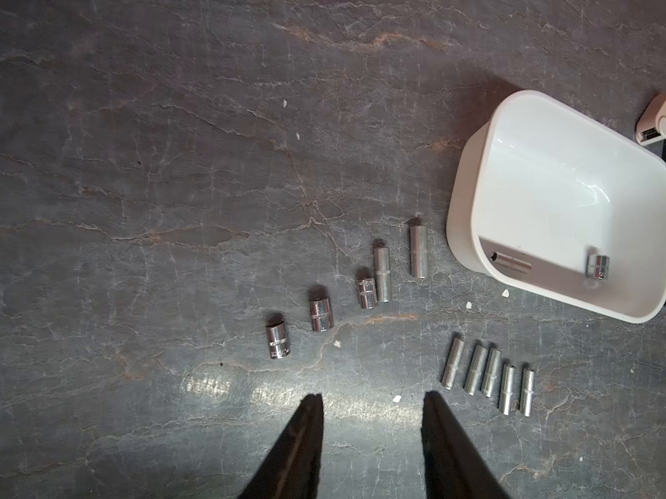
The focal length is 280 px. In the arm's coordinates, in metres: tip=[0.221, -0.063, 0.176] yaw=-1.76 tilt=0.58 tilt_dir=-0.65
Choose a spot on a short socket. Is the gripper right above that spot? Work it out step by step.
Short socket: at (320, 305)
Going straight down, the gripper lands at: (323, 318)
Gap right in the picture: about -0.002 m
Gap up in the picture: about 0.010 m
Picture right, in the arm's axes = (cos(yaw), sin(yaw)) = (cos(-1.76), sin(-1.76)) = (-0.188, -0.982)
Picture up, in the arm's axes = (-sin(yaw), cos(yaw)) = (0.982, -0.188)
Move = gap right * picture right + gap up * picture up = -0.002 * (-0.188, -0.982) + 0.010 * (0.982, -0.188) = (0.010, 0.000) m
New position = tip + move = (0.221, -0.063) + (0.010, 0.000) = (0.231, -0.063) m
Distance to move = sqrt(0.010^2 + 0.000^2) = 0.010 m
Lined up (within 0.02 m)? 0.010 < 0.02, so yes
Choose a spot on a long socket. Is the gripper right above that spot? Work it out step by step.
Long socket: at (453, 359)
Going straight down, the gripper lands at: (323, 318)
Gap right in the picture: about 0.132 m
Gap up in the picture: about -0.048 m
Picture right, in the arm's axes = (cos(yaw), sin(yaw)) = (cos(-1.76), sin(-1.76)) = (-0.188, -0.982)
Picture up, in the arm's axes = (-sin(yaw), cos(yaw)) = (0.982, -0.188)
Move = gap right * picture right + gap up * picture up = 0.132 * (-0.188, -0.982) + (-0.048) * (0.982, -0.188) = (-0.072, -0.121) m
New position = tip + move = (0.221, -0.063) + (-0.072, -0.121) = (0.149, -0.184) m
Distance to move = sqrt((-0.072)^2 + (-0.121)^2) = 0.141 m
Lined up (within 0.02 m)? 0.141 >= 0.02, so no
